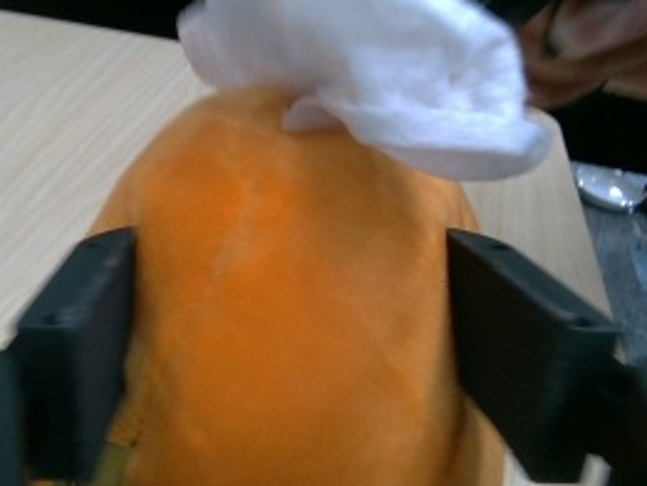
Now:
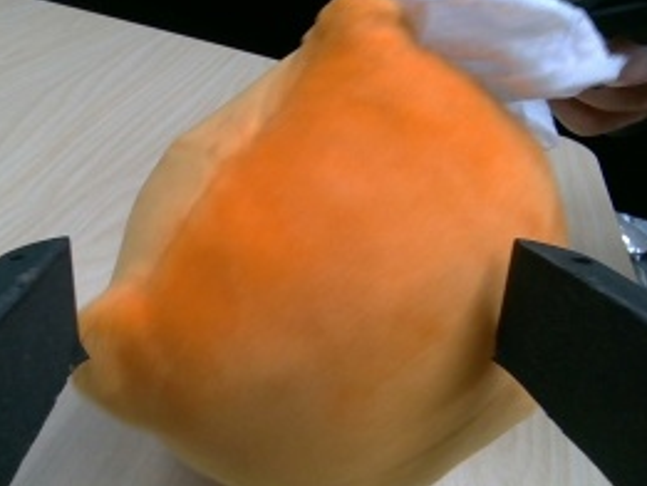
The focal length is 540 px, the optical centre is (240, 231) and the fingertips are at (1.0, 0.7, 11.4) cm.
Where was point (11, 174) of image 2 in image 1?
out of view
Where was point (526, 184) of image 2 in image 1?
[444, 185]
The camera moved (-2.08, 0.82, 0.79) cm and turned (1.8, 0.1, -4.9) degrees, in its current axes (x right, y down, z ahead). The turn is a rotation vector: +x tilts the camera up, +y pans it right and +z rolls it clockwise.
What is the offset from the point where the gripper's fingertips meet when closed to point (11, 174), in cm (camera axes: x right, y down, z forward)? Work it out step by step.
Match in image 1: out of view, so can't triangulate
Estimated depth: about 28.3 cm
Right of the camera = (x - centre x) * depth / focal length = (11 - 240) * 28.3 / 540 = -12.0 cm
Down from the camera = (y - centre y) * depth / focal length = (174 - 231) * 28.3 / 540 = -3.0 cm
Offset = (right, down, depth) - fingertips = (-12.0, -3.0, 28.3) - (1.0, 0.7, 11.4) = (-13.0, -3.7, 16.9) cm
Between the fingers? no
